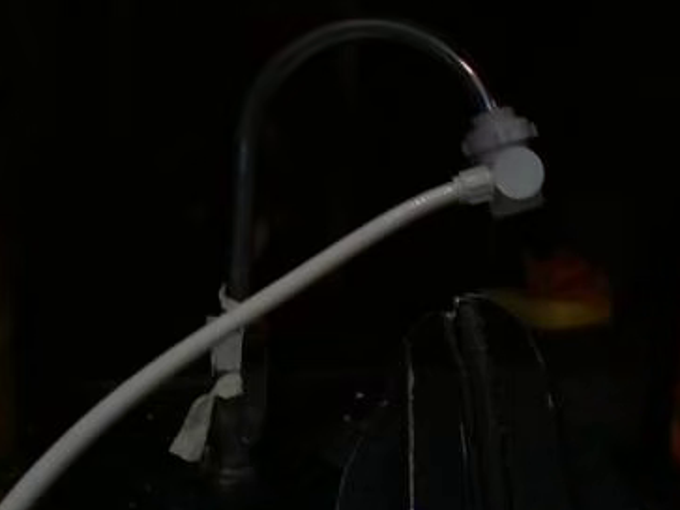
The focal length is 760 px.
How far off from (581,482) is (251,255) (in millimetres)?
421

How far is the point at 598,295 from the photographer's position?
0.537 metres

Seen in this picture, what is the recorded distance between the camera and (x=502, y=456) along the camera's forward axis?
73 millimetres

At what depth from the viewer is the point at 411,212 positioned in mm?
403

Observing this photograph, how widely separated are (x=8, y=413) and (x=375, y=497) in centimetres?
42.3

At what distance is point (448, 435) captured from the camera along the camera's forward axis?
3.02 inches

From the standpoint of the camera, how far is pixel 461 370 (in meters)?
0.085

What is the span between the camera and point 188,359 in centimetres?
37.1

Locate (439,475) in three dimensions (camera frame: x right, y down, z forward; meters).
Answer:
(0.010, 0.021, 0.073)

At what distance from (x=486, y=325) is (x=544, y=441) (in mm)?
20

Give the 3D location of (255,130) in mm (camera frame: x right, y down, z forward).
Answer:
(-50, -76, 462)

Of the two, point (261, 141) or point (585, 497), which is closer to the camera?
point (585, 497)

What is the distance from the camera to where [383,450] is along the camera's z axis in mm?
79

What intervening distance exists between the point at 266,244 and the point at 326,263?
0.400 feet

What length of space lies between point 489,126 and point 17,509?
0.293 metres

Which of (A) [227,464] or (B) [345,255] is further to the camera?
(A) [227,464]

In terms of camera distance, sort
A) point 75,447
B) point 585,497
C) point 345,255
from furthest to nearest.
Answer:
1. point 345,255
2. point 75,447
3. point 585,497

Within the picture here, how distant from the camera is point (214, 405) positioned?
469 millimetres

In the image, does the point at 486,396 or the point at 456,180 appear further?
the point at 456,180

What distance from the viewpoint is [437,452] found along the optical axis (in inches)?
2.95

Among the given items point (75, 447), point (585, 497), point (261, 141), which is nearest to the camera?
point (585, 497)

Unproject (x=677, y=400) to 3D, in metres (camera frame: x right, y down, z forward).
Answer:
(0.245, 0.105, 0.537)
